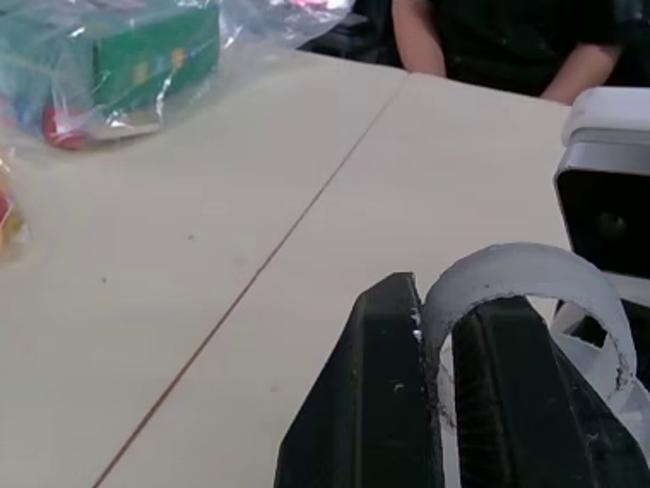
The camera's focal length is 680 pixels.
Camera distance of the spot at (132, 428)? Answer in mm. Roughly is fine.
327 mm
Work out how far the spot at (373, 16) is from the camera's viewpoint. Answer in mm. Roughly is fine.
1114 mm
Distance of the spot at (490, 273) from the lens? Answer in mm. Roughly is fine.
86 mm
For this image, determine the depth of the spot at (168, 360). Answer in mm. Roughly is fine.
365 mm
What's the straight distance from the spot at (373, 338) over to the spot at (134, 74)? Answer in mm. Roughly is fine.
504 mm
